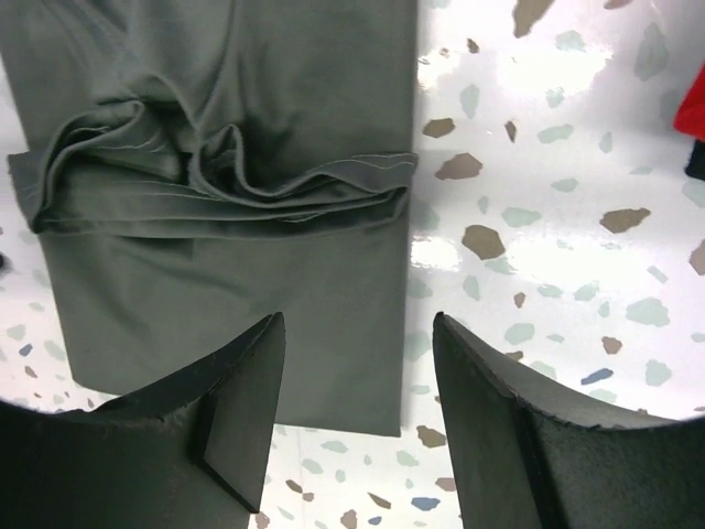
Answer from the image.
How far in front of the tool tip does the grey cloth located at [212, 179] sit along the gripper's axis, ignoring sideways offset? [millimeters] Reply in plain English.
Ignoring sideways offset, the grey cloth located at [212, 179] is ahead of the fingertips along the gripper's pointing direction by 71 mm.
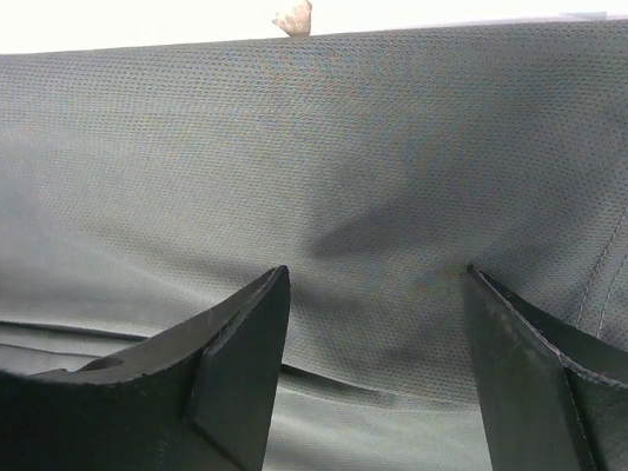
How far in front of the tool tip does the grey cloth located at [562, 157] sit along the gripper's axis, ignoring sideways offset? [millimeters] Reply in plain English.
Ignoring sideways offset, the grey cloth located at [562, 157] is ahead of the fingertips along the gripper's pointing direction by 11 mm.
